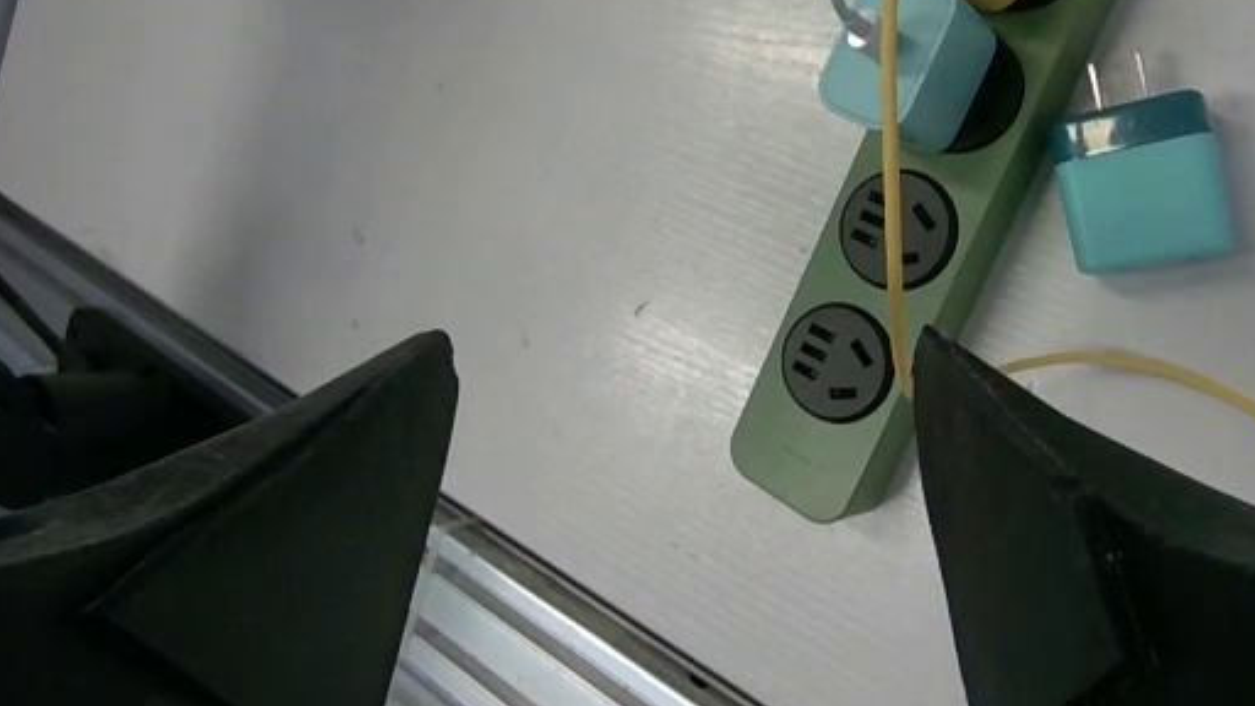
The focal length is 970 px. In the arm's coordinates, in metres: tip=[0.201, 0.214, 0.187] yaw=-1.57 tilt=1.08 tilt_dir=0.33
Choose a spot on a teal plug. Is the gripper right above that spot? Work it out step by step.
Teal plug: at (1145, 194)
Going straight down, the gripper lands at: (1001, 348)
Gap right in the image: about 0.047 m
Gap up in the image: about 0.041 m
Image right, in the arm's axes = (cos(yaw), sin(yaw)) = (cos(-1.57), sin(-1.57)) = (0.001, -1.000)
Image up, in the arm's axes = (-sin(yaw), cos(yaw)) = (1.000, 0.001)
Move = gap right * image right + gap up * image up = 0.047 * (0.001, -1.000) + 0.041 * (1.000, 0.001) = (0.041, -0.047) m
Target = tip + move = (0.201, 0.214) + (0.041, -0.047) = (0.242, 0.167) m
Distance to move = sqrt(0.041^2 + (-0.047)^2) = 0.062 m
Lined up (within 0.02 m)? 0.062 >= 0.02, so no
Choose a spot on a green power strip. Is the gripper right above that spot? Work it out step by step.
Green power strip: at (940, 216)
Going straight down, the gripper lands at: (1001, 348)
Gap right in the image: about -0.008 m
Gap up in the image: about 0.038 m
Image right, in the arm's axes = (cos(yaw), sin(yaw)) = (cos(-1.57), sin(-1.57)) = (0.001, -1.000)
Image up, in the arm's axes = (-sin(yaw), cos(yaw)) = (1.000, 0.001)
Move = gap right * image right + gap up * image up = -0.008 * (0.001, -1.000) + 0.038 * (1.000, 0.001) = (0.038, 0.008) m
Target = tip + move = (0.201, 0.214) + (0.038, 0.008) = (0.239, 0.222) m
Distance to move = sqrt(0.038^2 + 0.008^2) = 0.039 m
Lined up (within 0.02 m)? 0.039 >= 0.02, so no
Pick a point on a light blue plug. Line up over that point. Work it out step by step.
Light blue plug: at (908, 64)
Going straight down, the gripper lands at: (1001, 348)
Gap right in the image: about -0.001 m
Gap up in the image: about 0.073 m
Image right, in the arm's axes = (cos(yaw), sin(yaw)) = (cos(-1.57), sin(-1.57)) = (0.001, -1.000)
Image up, in the arm's axes = (-sin(yaw), cos(yaw)) = (1.000, 0.001)
Move = gap right * image right + gap up * image up = -0.001 * (0.001, -1.000) + 0.073 * (1.000, 0.001) = (0.073, 0.001) m
Target = tip + move = (0.201, 0.214) + (0.073, 0.001) = (0.274, 0.215) m
Distance to move = sqrt(0.073^2 + 0.001^2) = 0.073 m
Lined up before moving (within 0.02 m)? 0.073 >= 0.02, so no
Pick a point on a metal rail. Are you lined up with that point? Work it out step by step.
Metal rail: at (523, 636)
Going straight down, the gripper lands at: (1001, 348)
Gap right in the image: about -0.192 m
Gap up in the image: about -0.116 m
Image right, in the arm's axes = (cos(yaw), sin(yaw)) = (cos(-1.57), sin(-1.57)) = (0.001, -1.000)
Image up, in the arm's axes = (-sin(yaw), cos(yaw)) = (1.000, 0.001)
Move = gap right * image right + gap up * image up = -0.192 * (0.001, -1.000) + (-0.116) * (1.000, 0.001) = (-0.116, 0.192) m
Target = tip + move = (0.201, 0.214) + (-0.116, 0.192) = (0.085, 0.406) m
Distance to move = sqrt((-0.116)^2 + 0.192^2) = 0.224 m
Lined up (within 0.02 m)? 0.224 >= 0.02, so no
